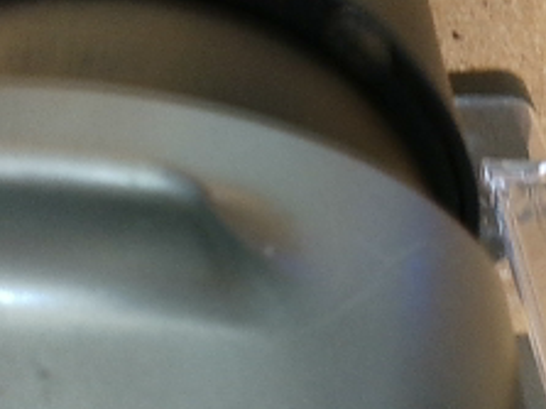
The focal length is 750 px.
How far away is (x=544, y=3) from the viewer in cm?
38.9

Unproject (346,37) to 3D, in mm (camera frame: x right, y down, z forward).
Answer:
(11, -25, 111)

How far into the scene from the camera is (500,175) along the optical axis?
0.889 ft

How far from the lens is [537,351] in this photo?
20.9cm

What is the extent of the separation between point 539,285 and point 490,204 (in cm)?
4.4

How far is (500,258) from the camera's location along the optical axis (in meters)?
0.244

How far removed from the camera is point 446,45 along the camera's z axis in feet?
1.328

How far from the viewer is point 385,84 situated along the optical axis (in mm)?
116

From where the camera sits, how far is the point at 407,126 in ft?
0.395

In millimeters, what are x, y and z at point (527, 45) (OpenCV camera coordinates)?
(135, -84, 403)

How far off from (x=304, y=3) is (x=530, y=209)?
0.564 feet

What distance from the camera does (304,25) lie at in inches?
4.37

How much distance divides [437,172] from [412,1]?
1.31 inches

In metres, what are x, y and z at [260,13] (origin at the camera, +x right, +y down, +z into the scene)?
(-0.002, -0.028, 0.111)

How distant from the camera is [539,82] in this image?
0.416 metres
